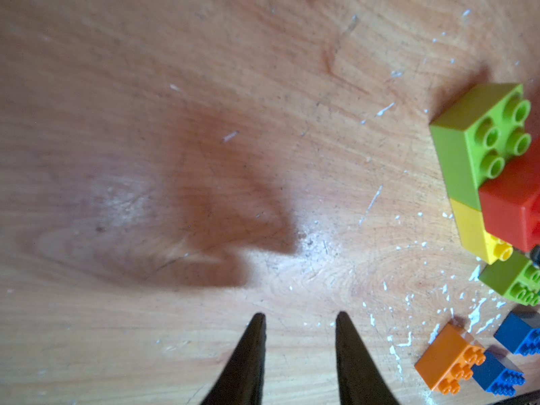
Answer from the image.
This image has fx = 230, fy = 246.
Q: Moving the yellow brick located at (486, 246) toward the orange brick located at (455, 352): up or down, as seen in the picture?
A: Down.
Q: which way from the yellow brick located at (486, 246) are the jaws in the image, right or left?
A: Left.
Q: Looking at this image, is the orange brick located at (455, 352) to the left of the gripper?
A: Nope.
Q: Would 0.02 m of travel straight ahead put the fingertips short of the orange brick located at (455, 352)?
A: Yep.
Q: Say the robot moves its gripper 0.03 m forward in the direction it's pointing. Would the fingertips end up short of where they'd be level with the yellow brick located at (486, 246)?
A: Yep.
